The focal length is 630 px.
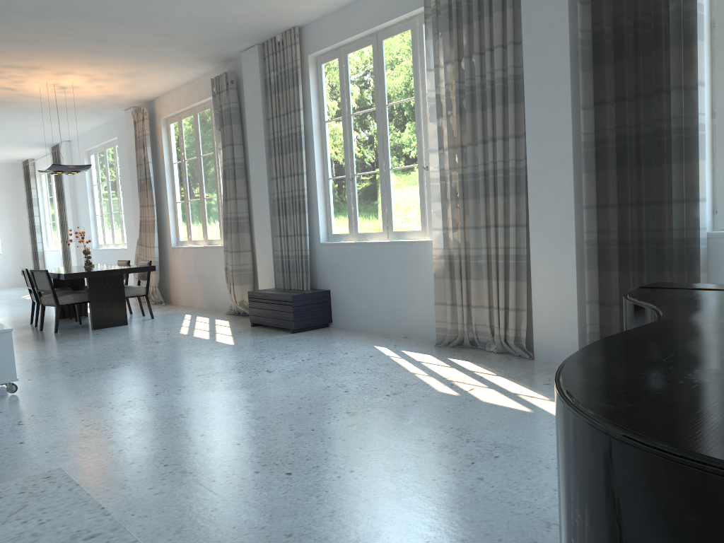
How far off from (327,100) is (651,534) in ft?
20.9

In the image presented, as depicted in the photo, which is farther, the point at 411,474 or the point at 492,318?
the point at 492,318

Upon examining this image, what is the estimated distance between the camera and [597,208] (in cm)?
419

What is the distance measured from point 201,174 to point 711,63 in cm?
691

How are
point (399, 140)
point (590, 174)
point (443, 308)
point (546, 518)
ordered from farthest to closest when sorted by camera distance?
point (399, 140)
point (443, 308)
point (590, 174)
point (546, 518)

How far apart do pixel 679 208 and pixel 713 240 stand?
28 cm

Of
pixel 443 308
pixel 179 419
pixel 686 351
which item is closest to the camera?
pixel 686 351

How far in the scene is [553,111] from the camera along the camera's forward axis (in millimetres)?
4381

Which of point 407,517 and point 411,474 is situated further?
point 411,474

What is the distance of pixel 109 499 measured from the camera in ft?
8.73

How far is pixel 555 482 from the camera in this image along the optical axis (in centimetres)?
256

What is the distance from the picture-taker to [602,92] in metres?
4.08

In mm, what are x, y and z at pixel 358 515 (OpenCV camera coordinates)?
(-12, 895, 2374)

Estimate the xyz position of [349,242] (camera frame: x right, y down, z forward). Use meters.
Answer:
(-0.13, -0.38, 6.46)

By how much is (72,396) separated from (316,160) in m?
3.51

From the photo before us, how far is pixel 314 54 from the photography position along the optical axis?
262 inches

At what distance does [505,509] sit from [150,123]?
9.24 meters

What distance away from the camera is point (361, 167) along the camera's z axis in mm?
6356

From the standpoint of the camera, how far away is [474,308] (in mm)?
5142

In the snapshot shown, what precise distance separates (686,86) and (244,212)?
5.32 meters

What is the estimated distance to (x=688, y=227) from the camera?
152 inches

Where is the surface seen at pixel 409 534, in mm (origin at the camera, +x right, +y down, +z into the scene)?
(168, 898, 2205)

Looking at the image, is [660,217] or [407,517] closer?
[407,517]
